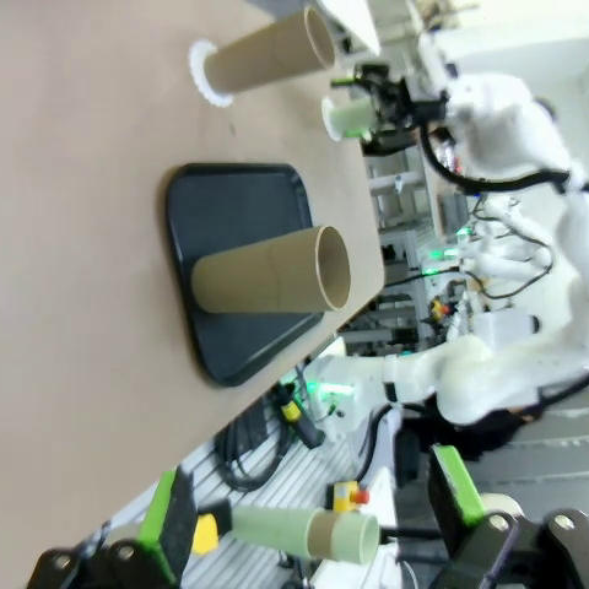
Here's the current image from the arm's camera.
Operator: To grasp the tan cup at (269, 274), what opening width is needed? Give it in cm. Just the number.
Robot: 7.2
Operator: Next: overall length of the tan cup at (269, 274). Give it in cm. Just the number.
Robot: 17.2
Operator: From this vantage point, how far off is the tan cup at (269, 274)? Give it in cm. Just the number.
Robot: 42.2
